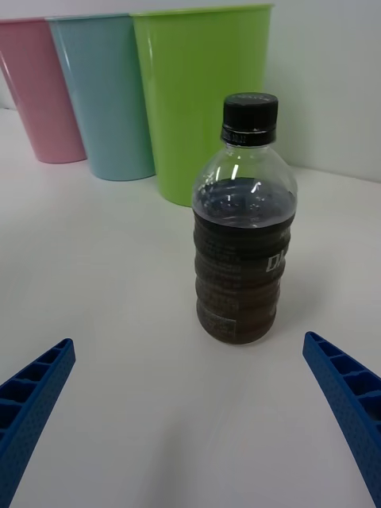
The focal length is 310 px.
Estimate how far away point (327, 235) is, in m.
0.374
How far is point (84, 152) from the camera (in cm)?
59.3
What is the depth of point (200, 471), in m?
0.191
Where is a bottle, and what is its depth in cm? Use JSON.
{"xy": [244, 210], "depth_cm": 18.6}
